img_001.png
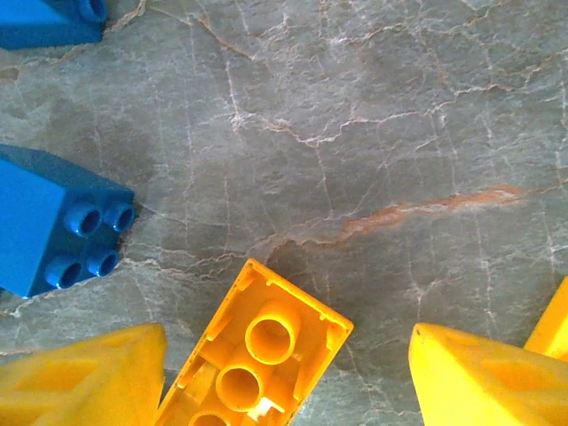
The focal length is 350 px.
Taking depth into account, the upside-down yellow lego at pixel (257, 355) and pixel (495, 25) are one hundred sixteen millimetres apart.
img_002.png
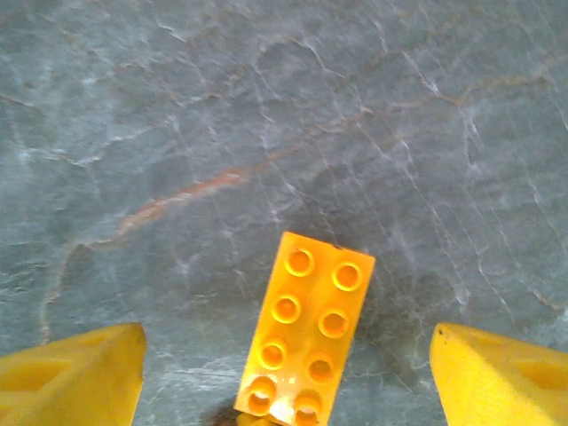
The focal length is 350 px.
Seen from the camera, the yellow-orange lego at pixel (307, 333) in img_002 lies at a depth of one hundred fourteen millimetres.
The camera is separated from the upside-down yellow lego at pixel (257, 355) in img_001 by ninety-three millimetres.
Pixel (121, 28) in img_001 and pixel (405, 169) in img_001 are one hundred six millimetres apart.
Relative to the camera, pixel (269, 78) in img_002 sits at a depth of one hundred twenty-eight millimetres.
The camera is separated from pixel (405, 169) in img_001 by one hundred six millimetres.
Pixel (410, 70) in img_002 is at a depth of one hundred twenty-four millimetres.
